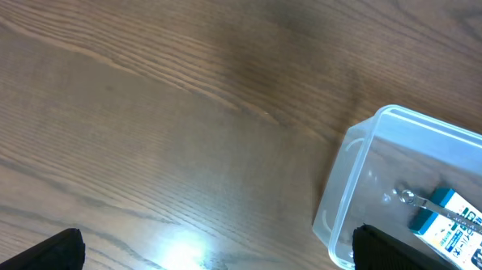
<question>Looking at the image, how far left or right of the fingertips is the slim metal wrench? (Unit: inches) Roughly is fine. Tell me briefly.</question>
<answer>Probably 10 inches right.</answer>
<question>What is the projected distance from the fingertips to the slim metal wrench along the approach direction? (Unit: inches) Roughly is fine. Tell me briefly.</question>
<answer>About 9 inches.</answer>
